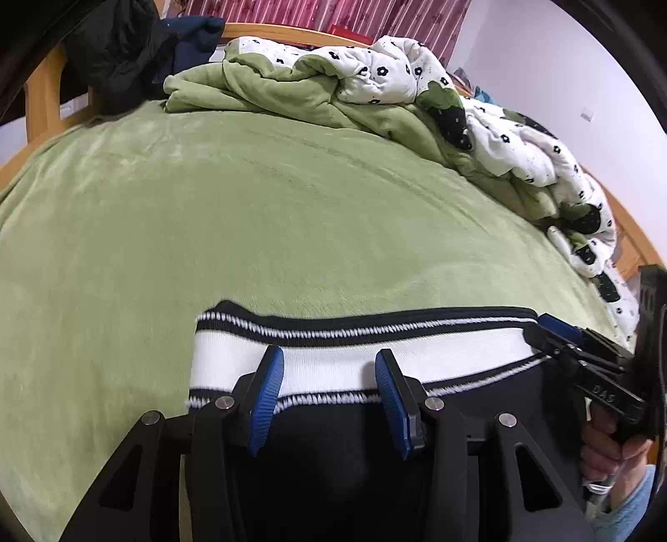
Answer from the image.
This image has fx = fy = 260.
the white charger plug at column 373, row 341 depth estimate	no white charger plug visible
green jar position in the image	not in this picture
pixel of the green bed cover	column 250, row 209
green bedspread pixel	column 292, row 209
